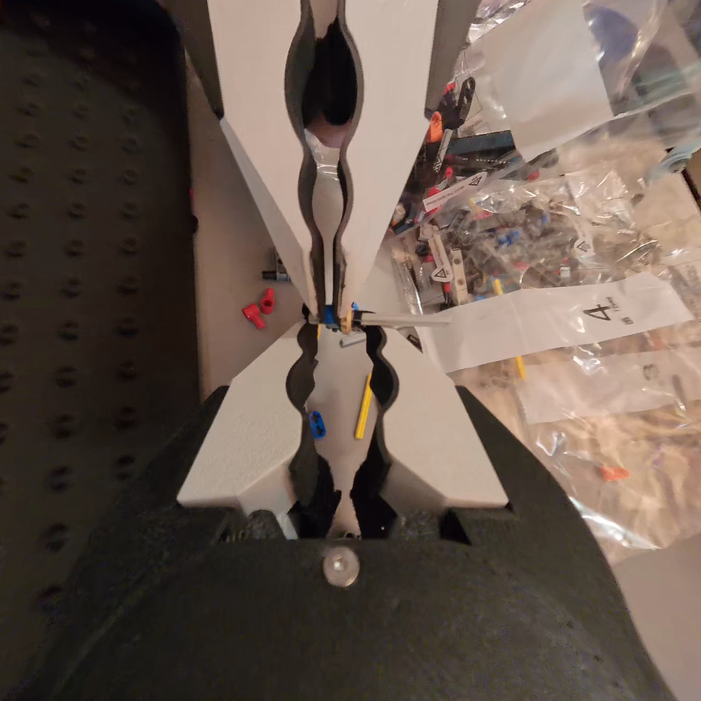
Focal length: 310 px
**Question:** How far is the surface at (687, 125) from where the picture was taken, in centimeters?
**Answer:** 36.7

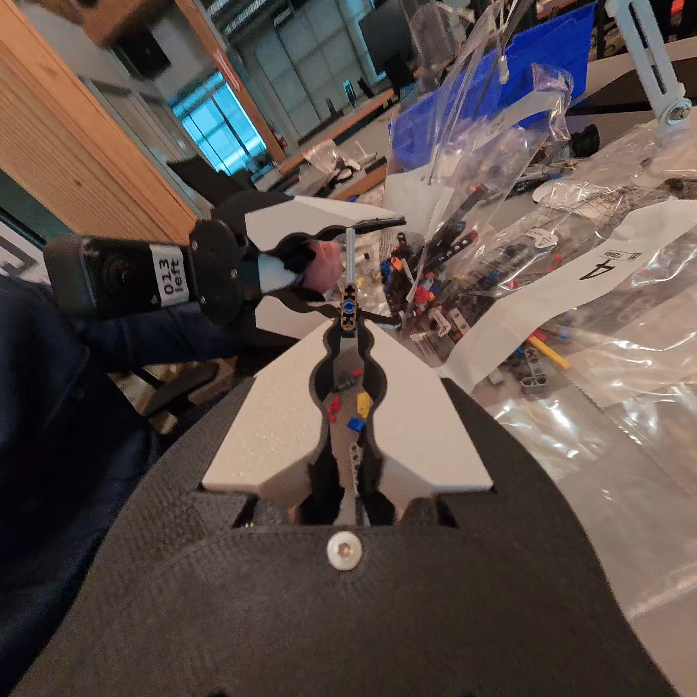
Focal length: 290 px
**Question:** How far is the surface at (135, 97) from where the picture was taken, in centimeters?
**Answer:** 396.3

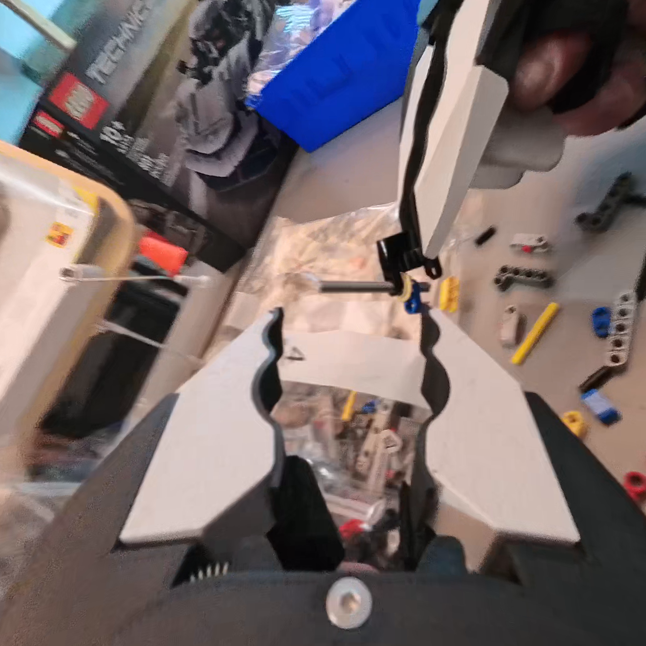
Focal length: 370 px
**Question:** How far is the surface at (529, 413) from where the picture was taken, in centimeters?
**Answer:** 8.0

